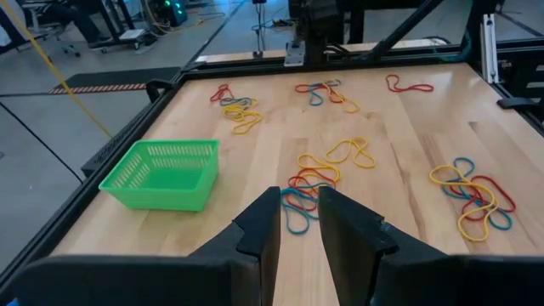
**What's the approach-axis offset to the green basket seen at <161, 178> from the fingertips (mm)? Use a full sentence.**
The forward offset of the green basket seen at <161, 178> from the gripper's fingertips along the gripper's axis is 327 mm.

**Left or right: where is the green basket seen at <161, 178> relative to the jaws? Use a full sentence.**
With respect to the fingers, the green basket seen at <161, 178> is located on the left.

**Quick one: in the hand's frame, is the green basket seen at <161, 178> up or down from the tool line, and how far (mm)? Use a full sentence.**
The up/down offset of the green basket seen at <161, 178> from the tool axis, in the gripper's own frame, is 140 mm down.

